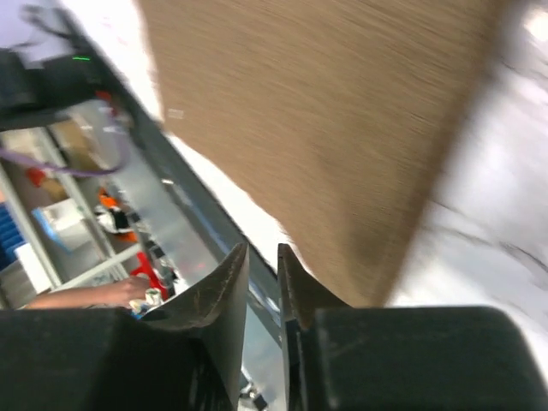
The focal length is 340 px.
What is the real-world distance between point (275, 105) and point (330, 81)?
44 millimetres

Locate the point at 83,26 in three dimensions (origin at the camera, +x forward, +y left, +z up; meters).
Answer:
(0.407, 0.237, 0.222)

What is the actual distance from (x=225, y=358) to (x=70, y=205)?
2.42 m

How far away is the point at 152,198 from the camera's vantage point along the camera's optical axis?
0.60m

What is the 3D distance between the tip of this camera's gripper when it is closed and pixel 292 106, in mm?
71

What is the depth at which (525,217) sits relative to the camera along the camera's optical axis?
10.4cm

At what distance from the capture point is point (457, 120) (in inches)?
4.09

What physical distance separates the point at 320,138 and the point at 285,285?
0.276 ft

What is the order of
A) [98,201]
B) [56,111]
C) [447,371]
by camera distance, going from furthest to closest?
[98,201] > [56,111] > [447,371]

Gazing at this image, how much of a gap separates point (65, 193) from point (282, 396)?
2.25 meters

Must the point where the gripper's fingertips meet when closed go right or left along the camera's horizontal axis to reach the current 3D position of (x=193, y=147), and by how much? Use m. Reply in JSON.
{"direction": "left", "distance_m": 0.066}

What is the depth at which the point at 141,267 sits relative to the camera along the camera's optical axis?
1.09m

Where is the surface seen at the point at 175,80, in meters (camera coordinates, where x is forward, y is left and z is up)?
(0.258, 0.078, 0.098)

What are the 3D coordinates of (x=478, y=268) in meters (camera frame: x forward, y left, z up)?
(0.127, -0.077, -0.023)

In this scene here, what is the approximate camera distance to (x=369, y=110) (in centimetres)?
12.7

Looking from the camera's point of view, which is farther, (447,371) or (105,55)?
(105,55)

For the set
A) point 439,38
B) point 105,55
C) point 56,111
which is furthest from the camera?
point 56,111

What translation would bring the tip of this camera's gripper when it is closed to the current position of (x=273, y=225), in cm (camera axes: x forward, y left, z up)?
(10.5, -0.4, 0.6)

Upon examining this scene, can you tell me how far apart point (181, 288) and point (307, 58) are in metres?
0.93

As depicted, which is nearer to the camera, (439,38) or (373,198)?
(439,38)

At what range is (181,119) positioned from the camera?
28.6 centimetres

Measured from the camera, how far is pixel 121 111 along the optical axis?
0.45 meters

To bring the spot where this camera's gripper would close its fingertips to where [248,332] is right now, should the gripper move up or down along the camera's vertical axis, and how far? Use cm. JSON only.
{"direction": "down", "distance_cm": 17.1}

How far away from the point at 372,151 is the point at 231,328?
87 mm

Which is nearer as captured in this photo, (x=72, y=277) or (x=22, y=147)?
(x=72, y=277)

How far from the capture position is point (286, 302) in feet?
0.28

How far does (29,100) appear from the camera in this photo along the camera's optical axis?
388 mm
